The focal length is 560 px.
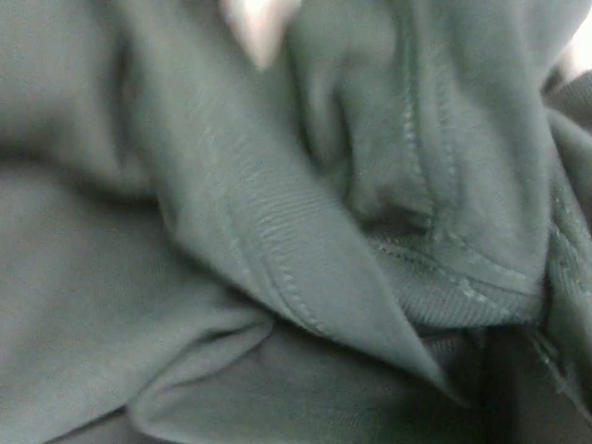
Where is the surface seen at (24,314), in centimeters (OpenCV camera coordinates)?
(-6.1, 2.1, 13.0)

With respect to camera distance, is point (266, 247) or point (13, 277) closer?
point (266, 247)

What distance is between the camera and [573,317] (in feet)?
0.301

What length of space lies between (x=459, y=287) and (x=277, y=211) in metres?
0.038

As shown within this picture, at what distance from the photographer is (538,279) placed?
0.099m

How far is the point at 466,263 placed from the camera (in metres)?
0.104

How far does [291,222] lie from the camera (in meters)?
0.110

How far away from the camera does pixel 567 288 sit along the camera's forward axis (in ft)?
0.312

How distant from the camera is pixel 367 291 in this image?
103 mm

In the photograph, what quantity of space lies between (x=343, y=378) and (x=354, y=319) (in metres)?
0.014

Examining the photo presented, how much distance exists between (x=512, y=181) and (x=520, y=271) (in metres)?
0.018

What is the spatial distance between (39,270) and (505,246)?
104mm

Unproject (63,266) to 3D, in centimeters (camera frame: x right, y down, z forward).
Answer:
(-5.4, 1.0, 13.5)

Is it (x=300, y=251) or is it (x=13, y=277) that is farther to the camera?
(x=13, y=277)

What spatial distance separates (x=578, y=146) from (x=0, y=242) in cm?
13.3

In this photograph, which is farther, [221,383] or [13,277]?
[13,277]

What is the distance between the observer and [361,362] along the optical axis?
0.360 ft

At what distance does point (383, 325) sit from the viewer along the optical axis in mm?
101

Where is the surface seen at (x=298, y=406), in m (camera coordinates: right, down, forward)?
(0.000, 0.035, 0.106)

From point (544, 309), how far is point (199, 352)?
6.7 centimetres

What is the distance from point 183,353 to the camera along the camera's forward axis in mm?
115
